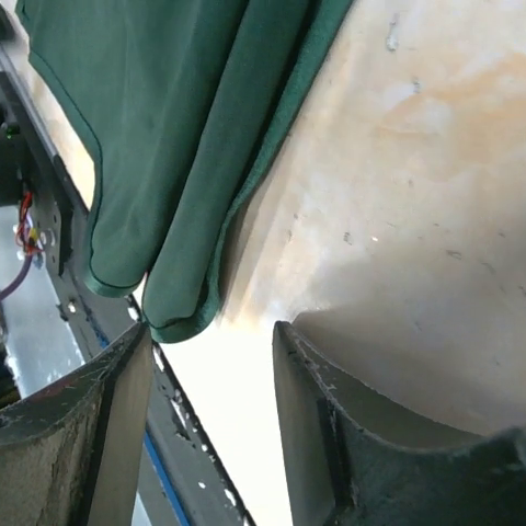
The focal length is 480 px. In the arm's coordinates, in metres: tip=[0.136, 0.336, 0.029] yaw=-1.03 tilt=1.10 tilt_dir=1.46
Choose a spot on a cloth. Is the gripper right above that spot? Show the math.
Cloth: pixel (181, 77)
Going straight down, the gripper lands at: (262, 318)
Offset right in the image ≈ -0.020 m
Offset up in the image ≈ 0.076 m
Image right, in the arm's axes = (cos(yaw), sin(yaw)) = (cos(-1.03), sin(-1.03)) = (0.515, -0.857)
Image up, in the arm's axes = (-sin(yaw), cos(yaw)) = (0.857, 0.515)
Move = offset right · image right + offset up · image up = -0.020 · (0.515, -0.857) + 0.076 · (0.857, 0.515) = (0.055, 0.056) m
New position = tip + move = (0.136, 0.336) + (0.055, 0.056) = (0.191, 0.392) m
Distance to move = √(0.055² + 0.056²) = 0.078 m
Lined up (within 0.02 m)? 0.078 ≥ 0.02, so no
